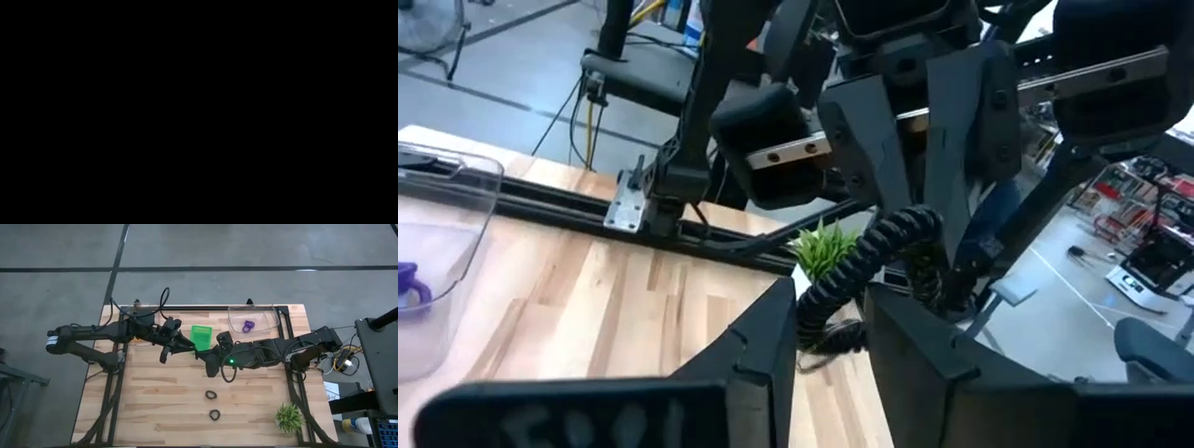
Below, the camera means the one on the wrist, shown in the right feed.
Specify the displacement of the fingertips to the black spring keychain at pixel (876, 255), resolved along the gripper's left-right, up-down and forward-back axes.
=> 1.0 centimetres right, 1.3 centimetres up, 0.0 centimetres back
